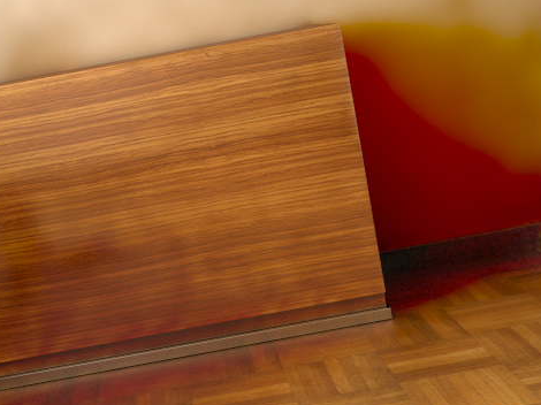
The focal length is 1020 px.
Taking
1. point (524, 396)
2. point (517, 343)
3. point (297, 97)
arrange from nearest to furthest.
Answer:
point (524, 396) → point (517, 343) → point (297, 97)

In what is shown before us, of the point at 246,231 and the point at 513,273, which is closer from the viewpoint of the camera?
the point at 246,231

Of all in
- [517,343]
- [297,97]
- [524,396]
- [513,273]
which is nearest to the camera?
[524,396]

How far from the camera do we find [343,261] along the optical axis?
3086 mm

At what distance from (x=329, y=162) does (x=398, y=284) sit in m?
0.64

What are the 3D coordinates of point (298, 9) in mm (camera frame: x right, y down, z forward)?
(95, -643, 3383)

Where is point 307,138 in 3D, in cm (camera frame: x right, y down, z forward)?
(11, -19, 301)

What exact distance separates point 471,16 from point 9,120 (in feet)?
5.18

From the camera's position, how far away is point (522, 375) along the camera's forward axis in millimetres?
2578

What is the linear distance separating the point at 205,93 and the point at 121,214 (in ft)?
1.42

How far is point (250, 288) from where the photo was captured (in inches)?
121

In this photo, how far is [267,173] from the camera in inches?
119

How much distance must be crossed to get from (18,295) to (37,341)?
15 centimetres

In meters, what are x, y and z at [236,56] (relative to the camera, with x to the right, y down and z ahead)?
(-0.10, -0.42, 2.95)

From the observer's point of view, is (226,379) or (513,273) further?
(513,273)

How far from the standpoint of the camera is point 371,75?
3447 mm

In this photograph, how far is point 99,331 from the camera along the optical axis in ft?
9.96

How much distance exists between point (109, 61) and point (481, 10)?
1.25 m

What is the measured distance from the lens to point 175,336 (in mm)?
3094

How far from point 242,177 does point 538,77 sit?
115 centimetres

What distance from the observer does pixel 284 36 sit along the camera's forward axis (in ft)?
9.69

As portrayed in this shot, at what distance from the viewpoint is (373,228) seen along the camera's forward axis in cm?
308
